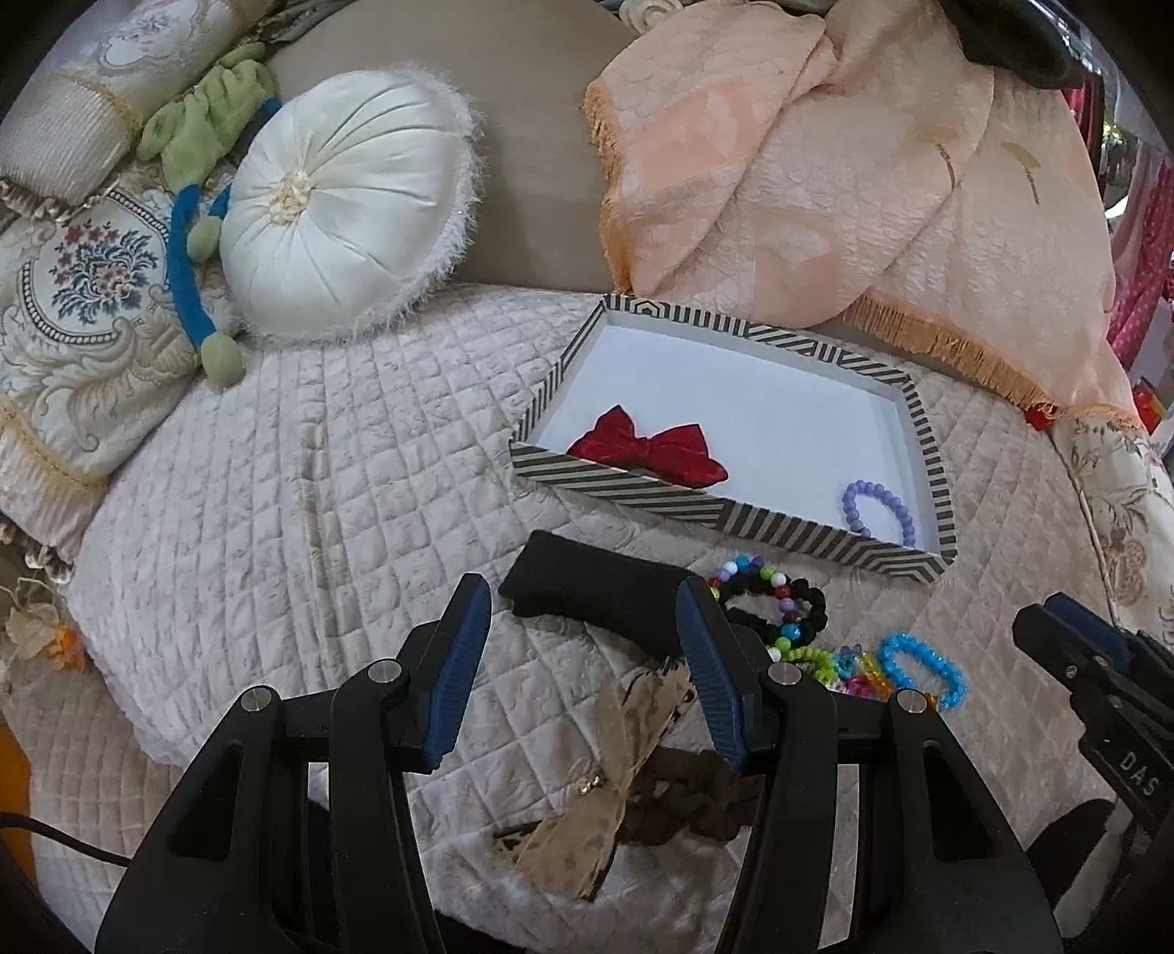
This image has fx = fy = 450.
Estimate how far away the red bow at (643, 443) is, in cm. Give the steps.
Actual size ≈ 9.3 cm
Endpoints: (589, 430), (716, 461)
Apparent size = √((716 − 589)² + (461 − 430)²) = 131 px
Depth = focal length × actual size ÷ apparent size = 450 × 9.3 ÷ 131 = 31.9 cm
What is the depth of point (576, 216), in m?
0.487
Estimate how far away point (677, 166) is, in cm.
37.3
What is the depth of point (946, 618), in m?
0.236
